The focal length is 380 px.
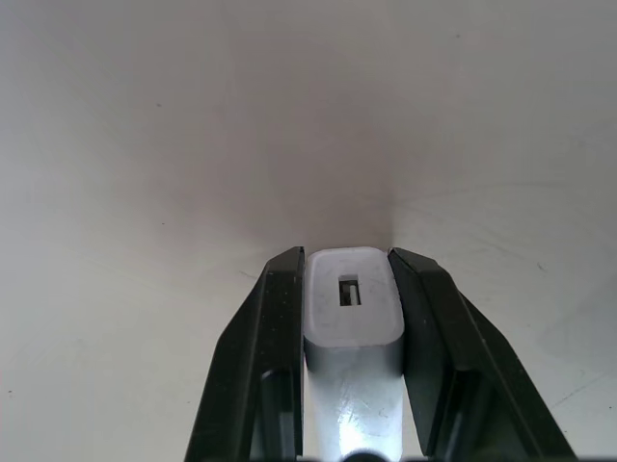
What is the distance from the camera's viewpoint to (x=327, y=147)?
9.4 cm

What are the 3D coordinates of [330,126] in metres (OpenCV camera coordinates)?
(0.005, -0.026, 0.092)

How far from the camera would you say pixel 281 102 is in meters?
0.090

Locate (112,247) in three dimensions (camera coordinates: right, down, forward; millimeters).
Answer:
(-59, 4, 113)

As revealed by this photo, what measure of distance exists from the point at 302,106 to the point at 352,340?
0.180 feet

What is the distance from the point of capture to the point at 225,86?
90 millimetres

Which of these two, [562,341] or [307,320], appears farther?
[562,341]

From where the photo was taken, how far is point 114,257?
114mm

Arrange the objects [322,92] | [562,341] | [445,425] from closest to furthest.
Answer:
1. [445,425]
2. [322,92]
3. [562,341]

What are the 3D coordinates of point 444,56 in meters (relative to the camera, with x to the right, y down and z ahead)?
(0.030, -0.040, 0.084)

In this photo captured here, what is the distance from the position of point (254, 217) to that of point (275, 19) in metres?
0.048

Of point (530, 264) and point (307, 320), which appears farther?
point (530, 264)

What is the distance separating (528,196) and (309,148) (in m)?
0.057

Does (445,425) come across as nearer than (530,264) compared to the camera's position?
Yes

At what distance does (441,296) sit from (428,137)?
39mm

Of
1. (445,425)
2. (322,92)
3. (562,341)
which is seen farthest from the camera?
(562,341)

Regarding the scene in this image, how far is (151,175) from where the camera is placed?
10.1 centimetres

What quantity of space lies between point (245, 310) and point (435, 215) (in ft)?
0.182

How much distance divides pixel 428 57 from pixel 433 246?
0.048 m

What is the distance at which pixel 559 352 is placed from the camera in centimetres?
12.2

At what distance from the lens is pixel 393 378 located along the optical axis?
0.277 feet

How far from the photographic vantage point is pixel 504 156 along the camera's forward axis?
0.305 ft

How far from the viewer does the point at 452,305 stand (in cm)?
7.4
